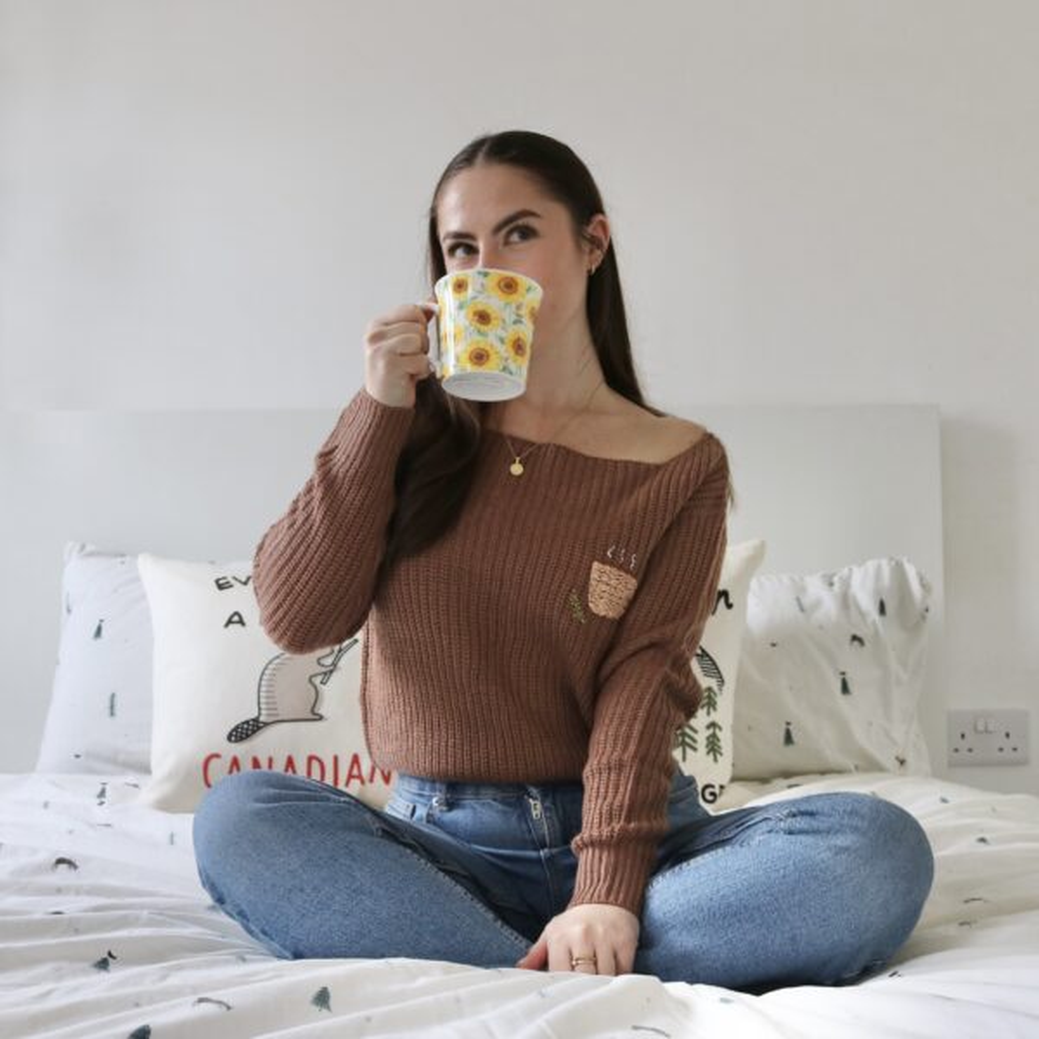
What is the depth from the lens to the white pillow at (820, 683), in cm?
197.6
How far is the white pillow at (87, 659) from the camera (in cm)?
195.6
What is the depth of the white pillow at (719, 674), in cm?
179.9
